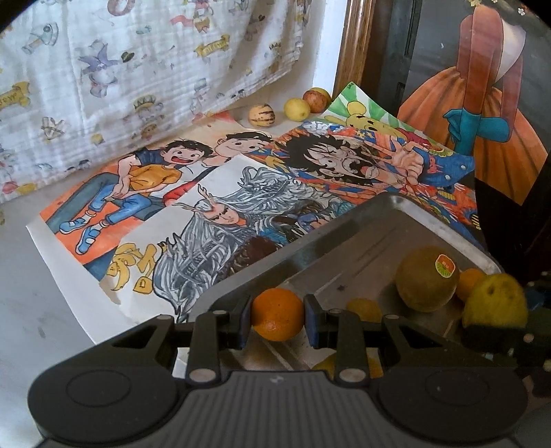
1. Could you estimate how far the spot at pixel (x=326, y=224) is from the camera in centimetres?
The spot at pixel (x=326, y=224) appears at a camera distance of 24.4 centimeters.
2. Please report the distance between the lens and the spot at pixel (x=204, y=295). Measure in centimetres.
The estimated depth of the spot at pixel (x=204, y=295) from the camera is 17.3 centimeters.
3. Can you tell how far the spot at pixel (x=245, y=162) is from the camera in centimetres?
The spot at pixel (x=245, y=162) is at a depth of 33.6 centimeters.
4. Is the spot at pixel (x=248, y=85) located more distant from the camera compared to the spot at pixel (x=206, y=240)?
Yep
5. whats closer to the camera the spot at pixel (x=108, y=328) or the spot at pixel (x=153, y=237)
Of the spot at pixel (x=108, y=328) and the spot at pixel (x=153, y=237), the one in front from the camera's view is the spot at pixel (x=108, y=328).
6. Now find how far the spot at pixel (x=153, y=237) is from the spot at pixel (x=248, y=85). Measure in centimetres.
The vector from the spot at pixel (x=248, y=85) to the spot at pixel (x=153, y=237) has a length of 37.0 centimeters.
